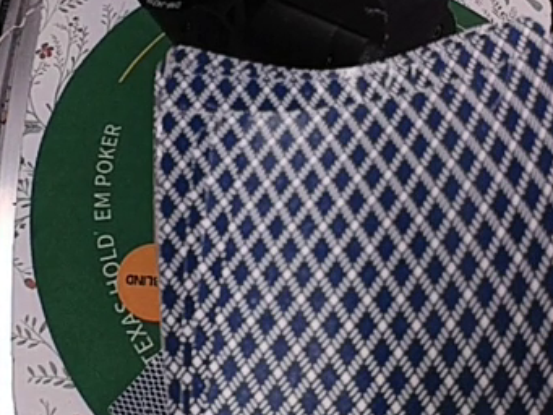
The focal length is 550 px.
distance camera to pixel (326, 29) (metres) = 0.161
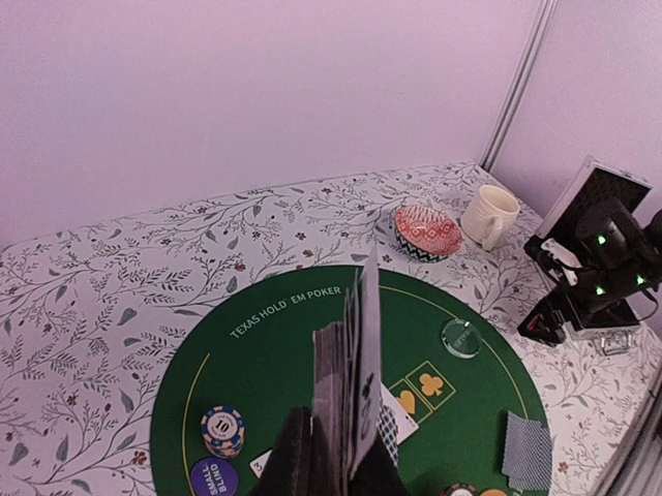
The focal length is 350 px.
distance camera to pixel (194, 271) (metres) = 0.468
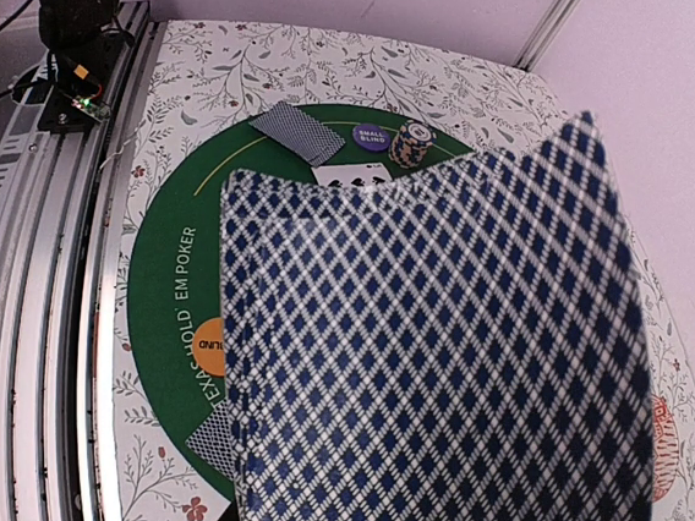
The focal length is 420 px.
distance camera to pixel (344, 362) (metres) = 0.063
